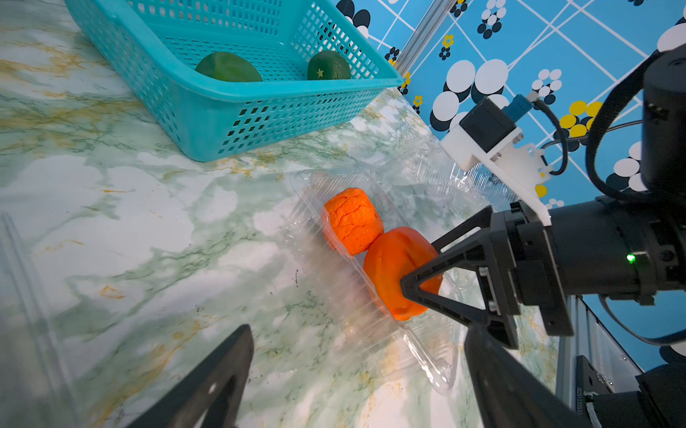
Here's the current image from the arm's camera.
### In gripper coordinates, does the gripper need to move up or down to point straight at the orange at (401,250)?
Down.

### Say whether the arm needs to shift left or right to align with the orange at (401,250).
Right.

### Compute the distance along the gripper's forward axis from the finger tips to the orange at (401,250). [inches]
4.8 in.

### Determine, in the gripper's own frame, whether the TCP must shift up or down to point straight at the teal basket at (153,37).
Up.

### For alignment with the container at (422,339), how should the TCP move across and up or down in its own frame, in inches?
Right 2.9 in, down 6.0 in.

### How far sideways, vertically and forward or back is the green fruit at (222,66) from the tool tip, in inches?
Left 4.9 in, up 3.6 in, forward 7.6 in.

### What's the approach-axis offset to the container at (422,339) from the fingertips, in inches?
4.1 in.

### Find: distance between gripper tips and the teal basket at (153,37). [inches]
7.4 in.

